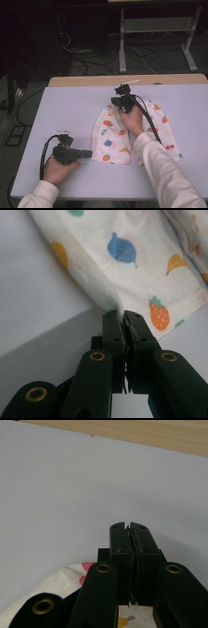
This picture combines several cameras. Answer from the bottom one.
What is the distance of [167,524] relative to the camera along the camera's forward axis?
0.508ft

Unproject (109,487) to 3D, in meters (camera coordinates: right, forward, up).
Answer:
(0.006, 0.190, 0.037)

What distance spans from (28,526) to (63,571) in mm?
65

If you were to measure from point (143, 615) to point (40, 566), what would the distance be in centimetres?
9.9

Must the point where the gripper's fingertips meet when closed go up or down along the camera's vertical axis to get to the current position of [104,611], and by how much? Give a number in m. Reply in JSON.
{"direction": "down", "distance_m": 0.017}

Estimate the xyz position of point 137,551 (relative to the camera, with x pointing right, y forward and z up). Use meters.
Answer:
(0.014, 0.079, -0.012)

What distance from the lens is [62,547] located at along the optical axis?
0.540 feet

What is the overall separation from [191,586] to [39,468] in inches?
8.69

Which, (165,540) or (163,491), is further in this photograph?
(163,491)

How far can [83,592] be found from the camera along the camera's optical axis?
59mm

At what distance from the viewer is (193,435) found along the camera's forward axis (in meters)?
0.24

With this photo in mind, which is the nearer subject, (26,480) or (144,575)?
(144,575)

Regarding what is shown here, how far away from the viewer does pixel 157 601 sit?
72mm

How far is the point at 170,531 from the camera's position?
0.15m

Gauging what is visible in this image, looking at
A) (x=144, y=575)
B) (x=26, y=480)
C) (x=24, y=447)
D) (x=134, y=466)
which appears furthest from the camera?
(x=24, y=447)

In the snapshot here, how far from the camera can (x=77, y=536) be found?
168mm

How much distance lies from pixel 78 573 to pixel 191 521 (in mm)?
99

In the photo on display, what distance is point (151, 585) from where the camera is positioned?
7.6 centimetres

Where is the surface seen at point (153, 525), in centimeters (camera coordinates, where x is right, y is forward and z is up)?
(4.1, 15.7, -0.1)

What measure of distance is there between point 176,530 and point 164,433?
0.16 meters

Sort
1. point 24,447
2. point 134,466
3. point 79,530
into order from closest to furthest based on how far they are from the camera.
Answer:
point 79,530 → point 134,466 → point 24,447

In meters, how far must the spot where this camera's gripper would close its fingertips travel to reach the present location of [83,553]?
0.06

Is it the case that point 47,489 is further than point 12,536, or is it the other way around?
point 47,489

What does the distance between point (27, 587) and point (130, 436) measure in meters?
0.23

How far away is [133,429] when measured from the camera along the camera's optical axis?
0.27 metres

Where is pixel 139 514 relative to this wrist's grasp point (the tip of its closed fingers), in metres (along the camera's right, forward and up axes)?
(0.020, 0.054, 0.015)

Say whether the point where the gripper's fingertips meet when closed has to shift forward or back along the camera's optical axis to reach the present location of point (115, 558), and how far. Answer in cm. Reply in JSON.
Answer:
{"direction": "back", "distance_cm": 3.5}
